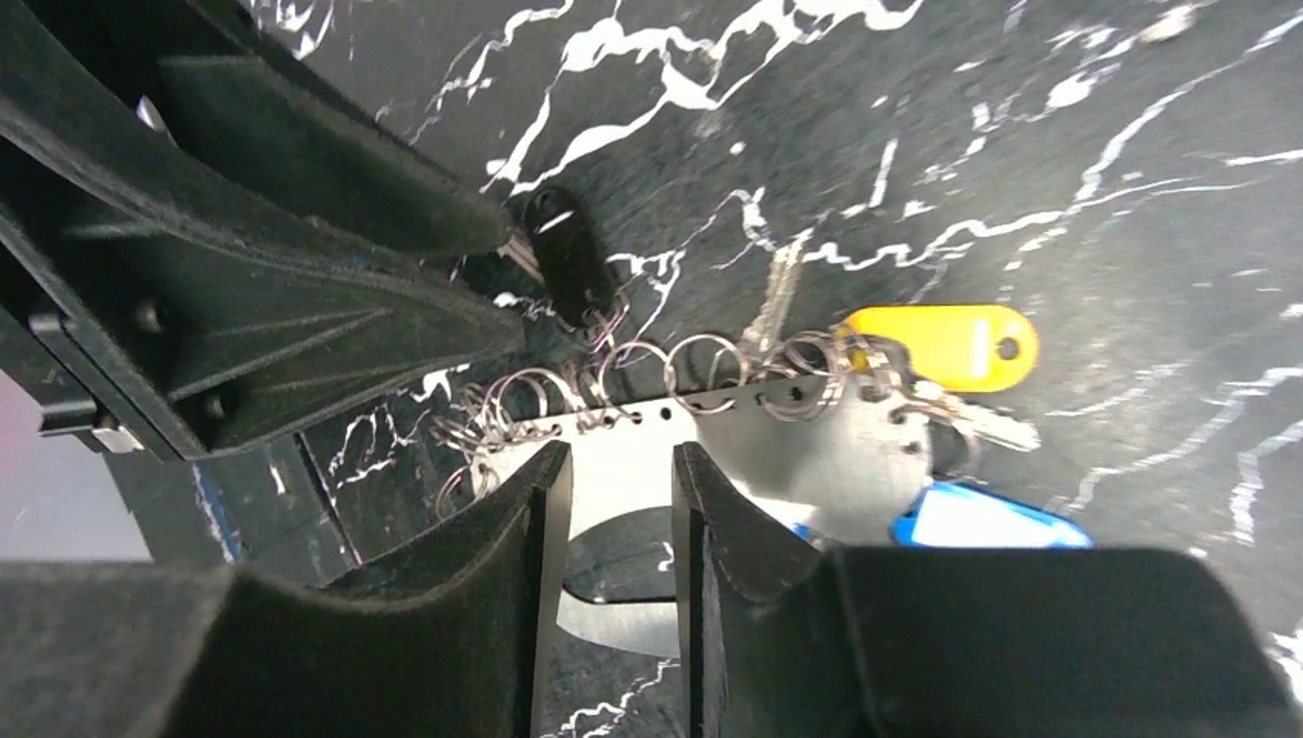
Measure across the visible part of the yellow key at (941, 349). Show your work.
Actual span ≈ 2.0 cm
Edges: (941, 306), (941, 385)
Span in pixels = 385 - 306 = 79 px
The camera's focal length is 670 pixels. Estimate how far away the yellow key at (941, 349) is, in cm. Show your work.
Distance = focal length * actual span / span in pixels = 670 * 2.0 / 79 = 17.0 cm
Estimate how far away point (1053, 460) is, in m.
0.166
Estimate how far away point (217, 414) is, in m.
0.154
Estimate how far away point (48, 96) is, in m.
0.096
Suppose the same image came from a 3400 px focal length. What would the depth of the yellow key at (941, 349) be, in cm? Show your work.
Distance = focal length * actual span / span in pixels = 3400 * 2.0 / 79 = 86.1 cm
